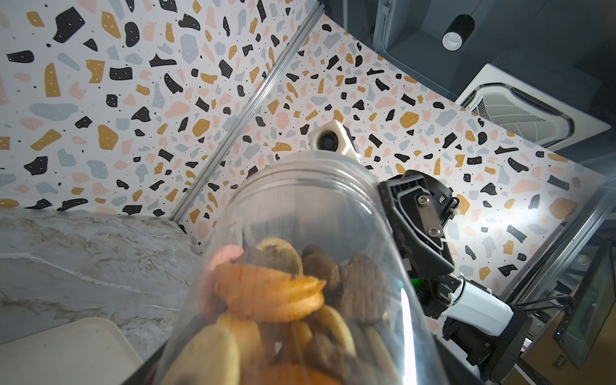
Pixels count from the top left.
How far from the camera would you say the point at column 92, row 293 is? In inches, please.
15.2 inches
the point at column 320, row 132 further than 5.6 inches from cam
Yep
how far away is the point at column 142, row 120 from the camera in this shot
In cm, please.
54.6 centimeters
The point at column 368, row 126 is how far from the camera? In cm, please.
76.4 centimeters
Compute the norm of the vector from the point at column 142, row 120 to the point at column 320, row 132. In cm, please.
55.9 centimeters
